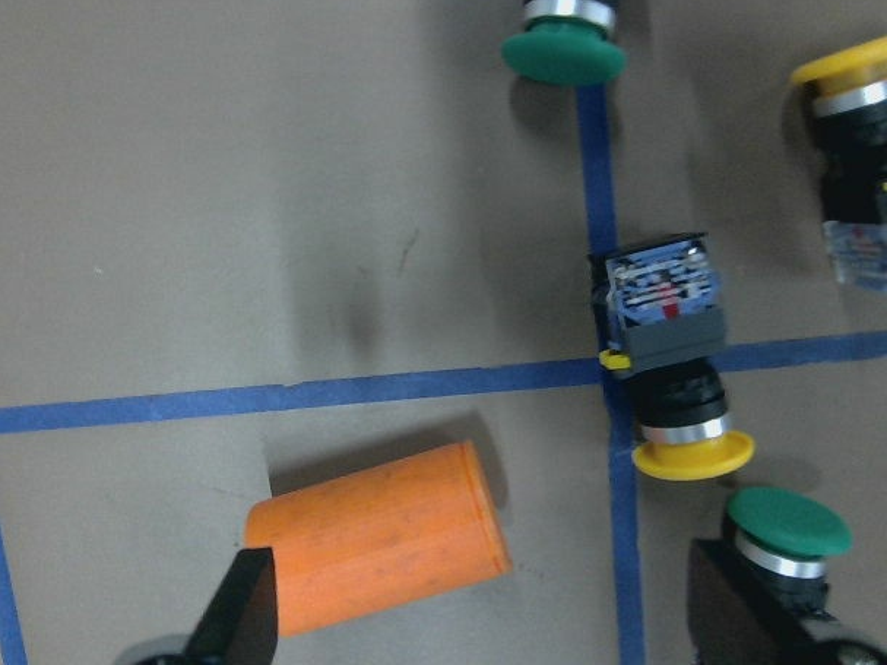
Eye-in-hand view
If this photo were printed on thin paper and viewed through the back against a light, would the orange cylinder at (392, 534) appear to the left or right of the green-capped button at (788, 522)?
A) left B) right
B) right
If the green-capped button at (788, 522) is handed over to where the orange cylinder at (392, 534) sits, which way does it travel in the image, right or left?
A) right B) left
B) left
